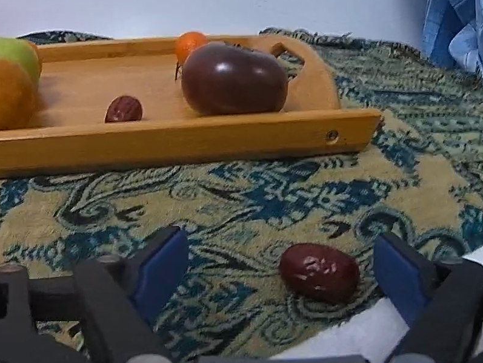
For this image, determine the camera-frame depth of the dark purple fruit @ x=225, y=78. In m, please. 0.257m
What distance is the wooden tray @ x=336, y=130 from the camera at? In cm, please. 26.6cm
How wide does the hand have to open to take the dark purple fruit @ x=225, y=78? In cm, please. 4.1cm
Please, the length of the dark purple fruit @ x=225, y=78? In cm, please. 6.4cm
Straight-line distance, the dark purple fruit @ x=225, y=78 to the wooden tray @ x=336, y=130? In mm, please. 72mm
